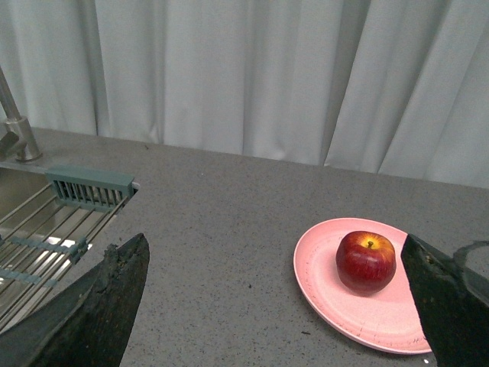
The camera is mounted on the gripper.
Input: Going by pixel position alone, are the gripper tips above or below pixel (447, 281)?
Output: Above.
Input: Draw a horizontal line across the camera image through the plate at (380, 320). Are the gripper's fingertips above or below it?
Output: Above.
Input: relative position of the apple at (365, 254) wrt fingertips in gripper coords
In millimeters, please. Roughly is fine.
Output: Right by 146 mm, down by 201 mm, forward by 216 mm.
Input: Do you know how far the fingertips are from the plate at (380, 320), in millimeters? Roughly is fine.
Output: 367 mm.
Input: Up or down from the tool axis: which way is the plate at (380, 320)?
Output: Down.
